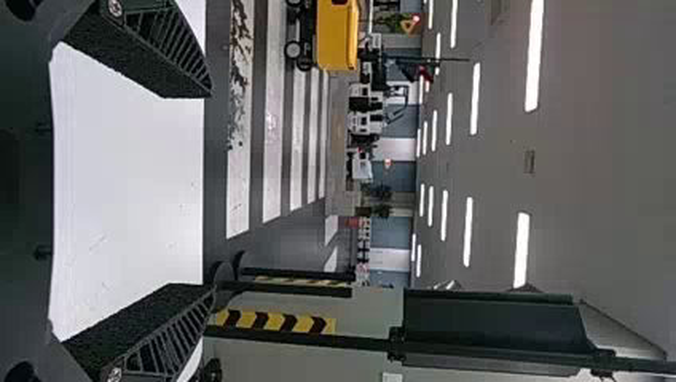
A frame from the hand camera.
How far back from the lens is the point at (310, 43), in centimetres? 357.6 cm.
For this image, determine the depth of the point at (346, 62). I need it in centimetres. 362.3 cm.
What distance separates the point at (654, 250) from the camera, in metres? 2.063 m.
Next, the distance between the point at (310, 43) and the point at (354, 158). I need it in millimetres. 5625 mm.
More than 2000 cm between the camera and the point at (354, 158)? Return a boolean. False
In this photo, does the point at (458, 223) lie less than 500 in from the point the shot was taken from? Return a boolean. True
